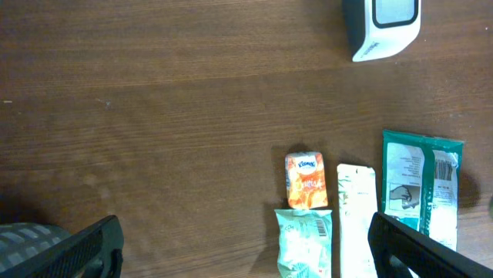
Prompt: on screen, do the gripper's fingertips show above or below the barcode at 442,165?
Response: In the image, the gripper's fingertips are below the barcode at 442,165.

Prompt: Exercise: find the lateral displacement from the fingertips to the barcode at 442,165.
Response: 31.0cm to the right.

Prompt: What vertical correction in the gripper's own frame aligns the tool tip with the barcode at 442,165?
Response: You'd move 13.8cm down.

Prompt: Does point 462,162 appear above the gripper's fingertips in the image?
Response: Yes.

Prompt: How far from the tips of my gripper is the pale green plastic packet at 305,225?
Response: Around 27.5cm, I'd say.

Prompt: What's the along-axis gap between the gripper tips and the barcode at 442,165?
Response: Around 26.5cm forward.

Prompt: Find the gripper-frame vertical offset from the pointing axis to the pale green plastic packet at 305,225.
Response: Move 18.5cm down.

